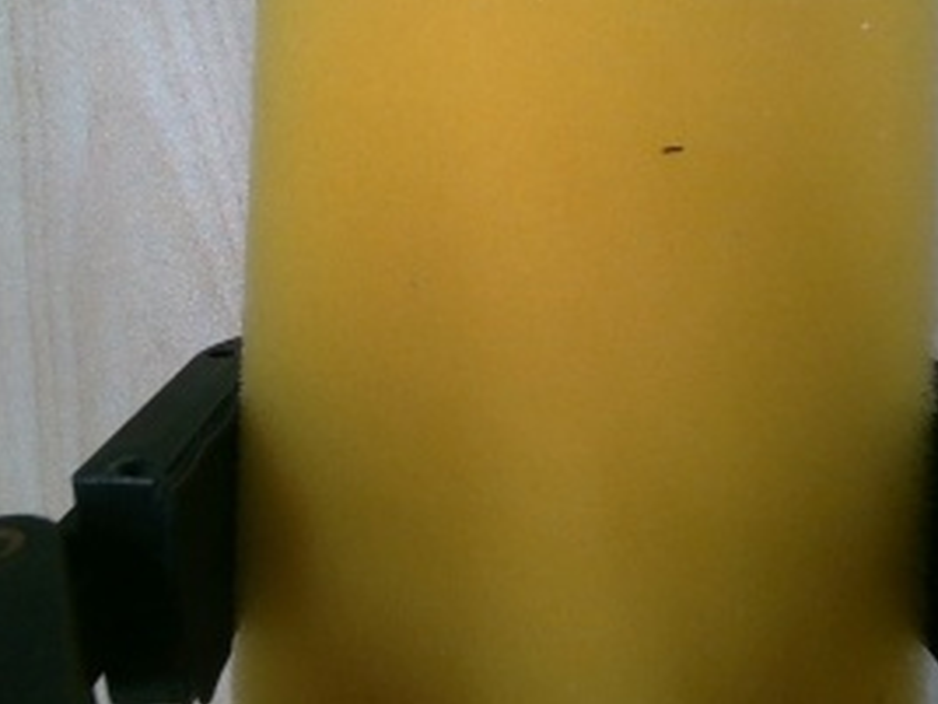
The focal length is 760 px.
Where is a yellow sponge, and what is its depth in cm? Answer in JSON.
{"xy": [589, 320], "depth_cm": 6.3}
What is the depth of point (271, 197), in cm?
6.7
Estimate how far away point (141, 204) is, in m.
0.113
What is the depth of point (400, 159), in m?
0.063
